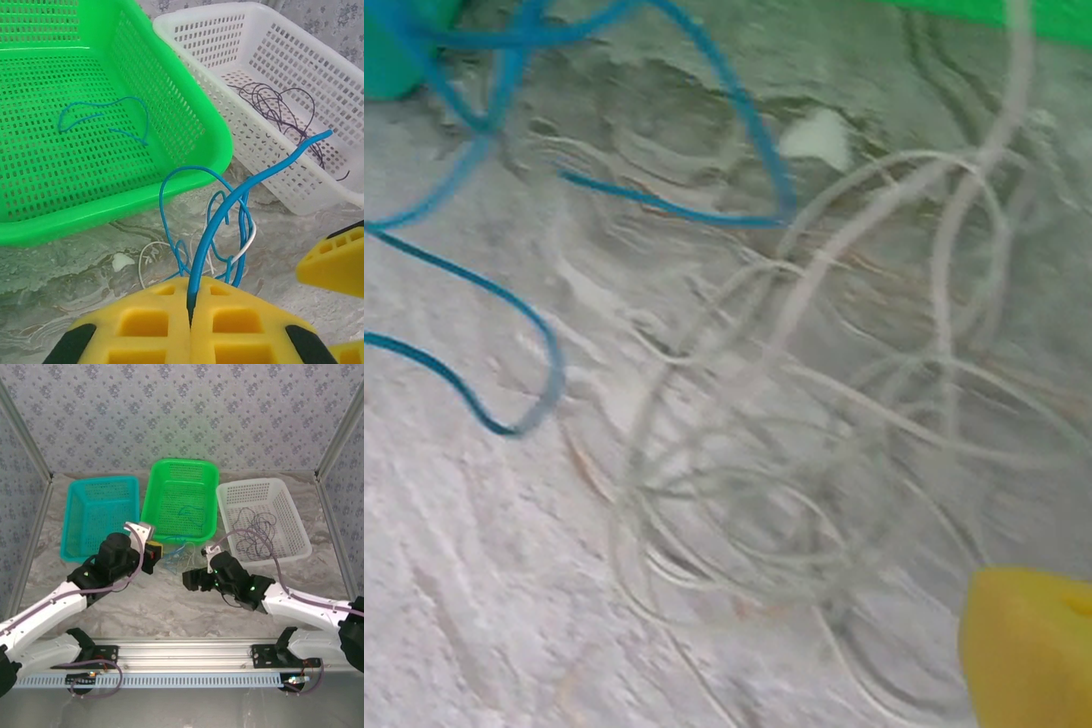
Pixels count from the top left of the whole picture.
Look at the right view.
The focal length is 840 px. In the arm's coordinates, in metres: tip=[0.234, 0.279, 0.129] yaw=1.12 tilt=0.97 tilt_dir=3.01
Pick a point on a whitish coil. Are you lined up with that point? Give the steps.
Whitish coil: pixel (840, 426)
Spot straight below the gripper: (846, 658)
Gap right in the image ≈ 0.006 m
Gap up in the image ≈ 0.052 m
Image right, in the arm's axes = (cos(yaw), sin(yaw)) = (cos(1.12), sin(1.12)) = (0.436, 0.900)
Image up, in the arm's axes = (-sin(yaw), cos(yaw)) = (-0.900, 0.436)
Move = gap right · image right + gap up · image up = 0.006 · (0.436, 0.900) + 0.052 · (-0.900, 0.436) = (-0.044, 0.028) m
New position = tip + move = (0.234, 0.279) + (-0.044, 0.028) = (0.190, 0.307) m
Length of the move = √((-0.044)² + 0.028²) = 0.052 m
Lined up (within 0.02 m)? 0.052 ≥ 0.02, so no
